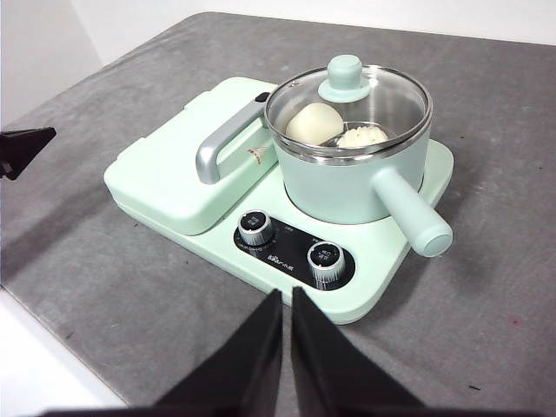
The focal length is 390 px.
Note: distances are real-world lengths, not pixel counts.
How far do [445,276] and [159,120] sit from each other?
540mm

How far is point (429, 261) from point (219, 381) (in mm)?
378

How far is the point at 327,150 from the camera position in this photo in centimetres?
33.7

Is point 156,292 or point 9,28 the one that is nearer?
point 156,292

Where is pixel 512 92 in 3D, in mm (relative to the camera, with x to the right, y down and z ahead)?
(339, -171, 587)

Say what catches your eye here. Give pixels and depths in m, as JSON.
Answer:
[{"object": "smooth bun", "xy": [314, 124], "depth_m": 0.406}, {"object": "flat griddle lid", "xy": [187, 166], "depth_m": 0.446}, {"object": "tabletop", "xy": [486, 304], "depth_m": 0.371}, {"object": "small steamer", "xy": [347, 169], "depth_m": 0.342}, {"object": "ridged bun", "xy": [362, 135], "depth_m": 0.388}]

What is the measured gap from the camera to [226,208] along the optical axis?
1.404 feet

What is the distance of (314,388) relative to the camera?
0.08 metres

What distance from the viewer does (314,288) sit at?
34.9 cm

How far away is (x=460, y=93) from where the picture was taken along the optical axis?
23.91 inches

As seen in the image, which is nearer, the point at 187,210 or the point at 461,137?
the point at 187,210

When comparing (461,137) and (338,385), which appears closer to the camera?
(338,385)

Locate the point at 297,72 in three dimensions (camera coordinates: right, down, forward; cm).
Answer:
(2.4, -25.4, 74.0)

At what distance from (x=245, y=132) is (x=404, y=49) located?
17.37 inches

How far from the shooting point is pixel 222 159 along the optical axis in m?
0.42

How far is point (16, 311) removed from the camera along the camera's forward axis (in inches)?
17.97

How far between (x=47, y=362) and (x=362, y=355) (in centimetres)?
43.3

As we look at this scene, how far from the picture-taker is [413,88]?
38.5cm
